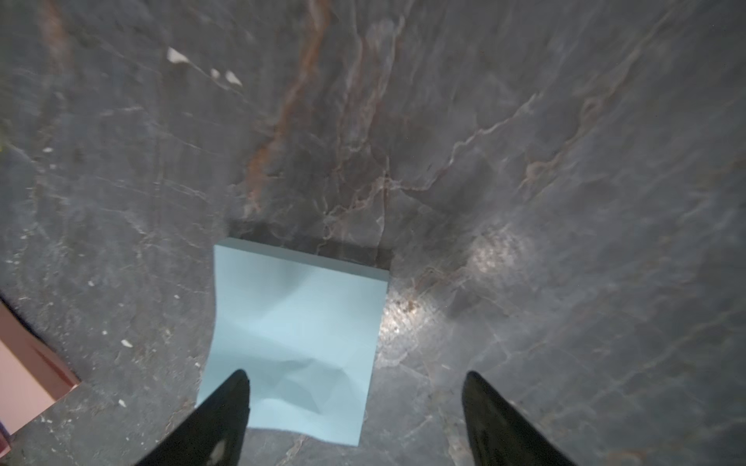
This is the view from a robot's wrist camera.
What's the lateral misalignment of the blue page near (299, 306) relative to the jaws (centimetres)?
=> Left: 3.0 cm
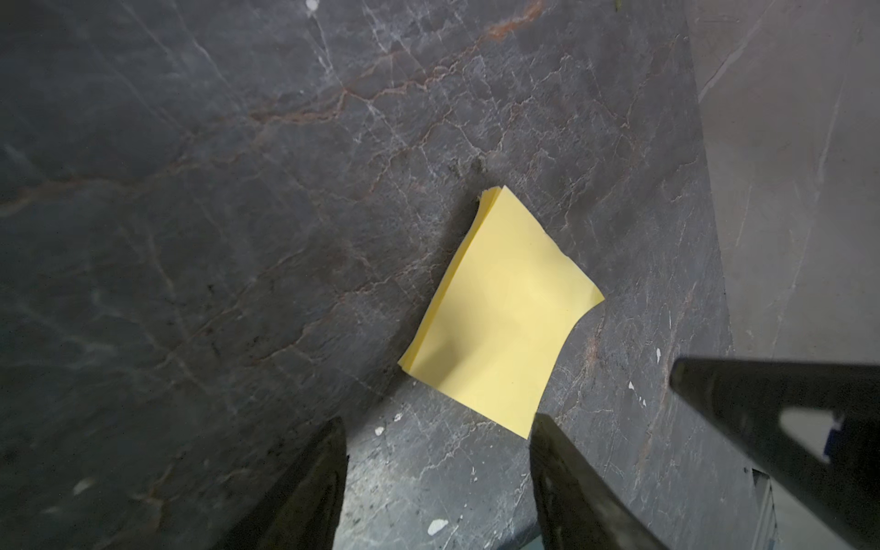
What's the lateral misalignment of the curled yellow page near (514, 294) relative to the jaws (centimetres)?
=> Right: 3.1 cm
